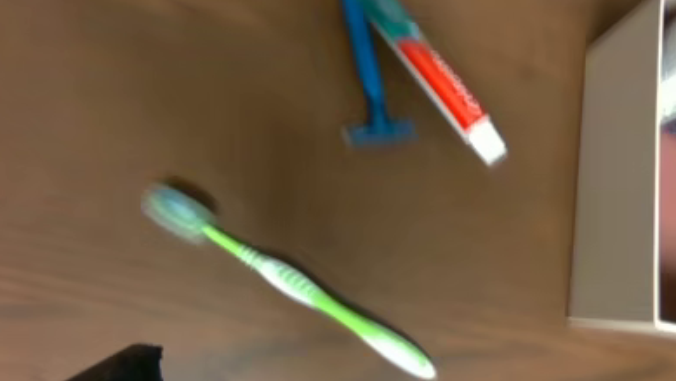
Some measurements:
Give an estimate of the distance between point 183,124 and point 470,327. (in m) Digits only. 0.211
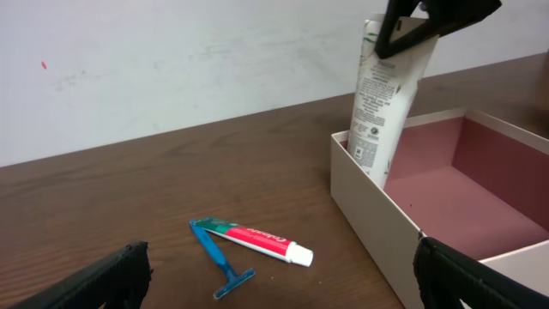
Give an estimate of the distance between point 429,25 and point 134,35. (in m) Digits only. 0.476
